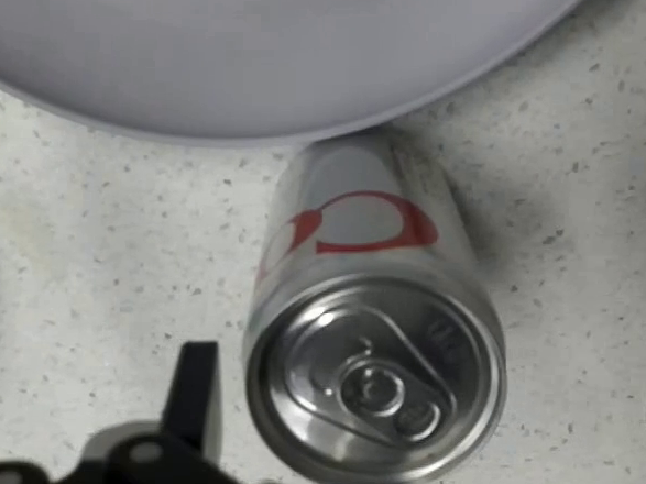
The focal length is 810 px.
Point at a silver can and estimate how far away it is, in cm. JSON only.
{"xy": [373, 332], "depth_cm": 15.0}
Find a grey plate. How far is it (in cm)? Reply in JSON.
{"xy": [197, 15], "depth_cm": 22.3}
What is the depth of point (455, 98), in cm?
23.4
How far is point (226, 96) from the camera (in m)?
0.229
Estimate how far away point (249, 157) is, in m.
0.245
